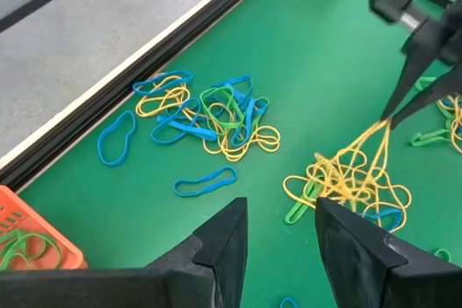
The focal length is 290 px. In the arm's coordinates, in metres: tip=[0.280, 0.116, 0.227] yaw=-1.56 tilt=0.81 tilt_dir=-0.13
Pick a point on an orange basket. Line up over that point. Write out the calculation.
Orange basket: pixel (2, 213)
Going straight down, the gripper lands at: (235, 269)
Error right in the image ≈ -0.233 m
Error up in the image ≈ 0.044 m
Image right, in the arm's axes = (cos(yaw), sin(yaw)) = (cos(-1.56), sin(-1.56)) = (0.011, -1.000)
Image up, in the arm's axes = (-sin(yaw), cos(yaw)) = (1.000, 0.011)
Move = error right × image right + error up × image up = -0.233 × (0.011, -1.000) + 0.044 × (1.000, 0.011) = (0.041, 0.233) m
New position = tip + move = (0.280, 0.116) + (0.041, 0.233) = (0.321, 0.349) m
Distance to move = √(0.041² + 0.233²) = 0.237 m
Lined up before the move (within 0.02 m)? 0.237 ≥ 0.02, so no
